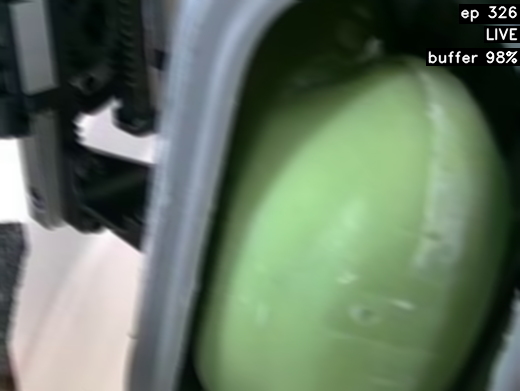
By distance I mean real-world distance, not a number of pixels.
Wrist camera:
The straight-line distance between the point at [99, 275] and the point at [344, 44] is 249 millimetres.
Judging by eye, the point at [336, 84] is 68 millimetres from the camera.
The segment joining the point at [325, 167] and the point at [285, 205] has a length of 5 millimetres.
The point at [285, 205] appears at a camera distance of 63 millimetres.
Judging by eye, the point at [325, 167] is 62 millimetres from the camera.
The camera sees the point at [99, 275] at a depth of 304 millimetres.
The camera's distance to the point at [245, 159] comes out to 67 millimetres.
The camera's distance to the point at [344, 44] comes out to 73 millimetres.
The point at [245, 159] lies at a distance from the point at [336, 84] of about 11 millimetres.
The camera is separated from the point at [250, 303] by 64 millimetres.
